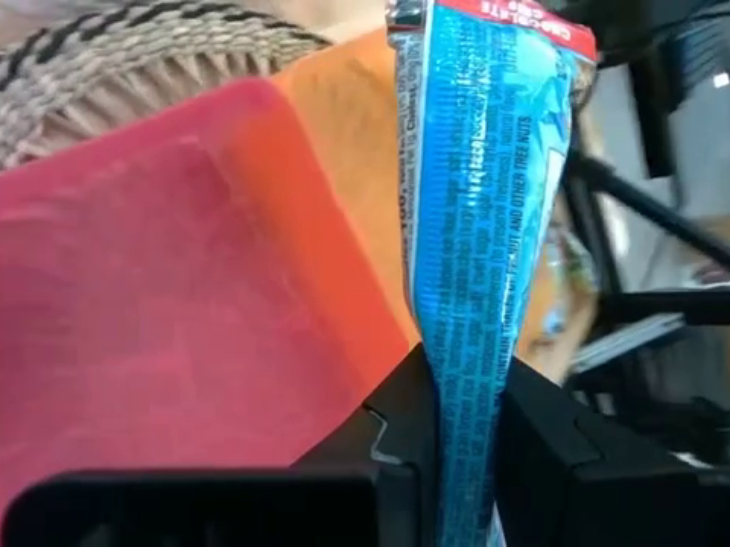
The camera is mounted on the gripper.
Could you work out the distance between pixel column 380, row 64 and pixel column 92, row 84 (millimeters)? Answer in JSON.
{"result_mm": 204}

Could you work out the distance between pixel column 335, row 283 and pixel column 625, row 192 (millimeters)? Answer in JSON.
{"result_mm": 429}

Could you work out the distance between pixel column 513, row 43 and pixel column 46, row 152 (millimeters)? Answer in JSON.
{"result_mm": 219}

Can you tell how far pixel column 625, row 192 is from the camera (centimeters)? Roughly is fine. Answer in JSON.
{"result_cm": 55}

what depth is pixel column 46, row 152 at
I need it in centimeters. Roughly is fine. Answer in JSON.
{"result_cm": 23}

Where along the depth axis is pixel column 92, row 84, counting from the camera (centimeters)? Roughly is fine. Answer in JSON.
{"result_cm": 24}

